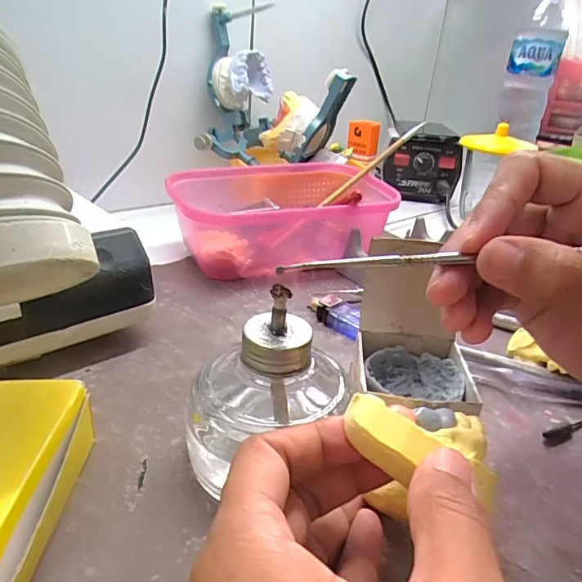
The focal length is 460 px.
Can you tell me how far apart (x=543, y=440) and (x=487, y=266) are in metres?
0.128

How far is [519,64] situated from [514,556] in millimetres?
860

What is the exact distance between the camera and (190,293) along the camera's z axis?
0.355 metres

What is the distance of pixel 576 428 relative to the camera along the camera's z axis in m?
0.248

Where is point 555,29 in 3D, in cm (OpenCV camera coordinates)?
(47.6, -47.2, 83.4)

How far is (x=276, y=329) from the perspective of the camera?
0.185m

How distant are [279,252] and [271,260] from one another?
1.2cm

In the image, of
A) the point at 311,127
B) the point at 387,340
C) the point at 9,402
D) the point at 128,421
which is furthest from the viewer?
the point at 311,127

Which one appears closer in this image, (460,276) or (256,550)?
(256,550)

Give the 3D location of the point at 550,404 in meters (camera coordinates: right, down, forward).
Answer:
(0.150, 0.065, 0.267)

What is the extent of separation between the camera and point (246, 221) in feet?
1.125

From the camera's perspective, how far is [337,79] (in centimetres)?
45.3

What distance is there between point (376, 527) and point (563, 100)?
3.762 ft

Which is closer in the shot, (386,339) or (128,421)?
(128,421)

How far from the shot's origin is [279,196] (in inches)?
18.70

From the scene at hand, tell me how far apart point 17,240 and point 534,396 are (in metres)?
0.272

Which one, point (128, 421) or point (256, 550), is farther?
point (128, 421)

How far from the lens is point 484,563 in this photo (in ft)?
0.327

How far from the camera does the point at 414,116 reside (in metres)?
1.029

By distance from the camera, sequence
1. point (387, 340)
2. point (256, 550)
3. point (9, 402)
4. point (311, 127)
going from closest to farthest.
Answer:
point (256, 550) < point (9, 402) < point (387, 340) < point (311, 127)

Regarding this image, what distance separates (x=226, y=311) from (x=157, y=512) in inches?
6.54

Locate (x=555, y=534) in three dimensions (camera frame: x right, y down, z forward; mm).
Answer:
(109, 101, 191)

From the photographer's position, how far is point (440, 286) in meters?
0.173
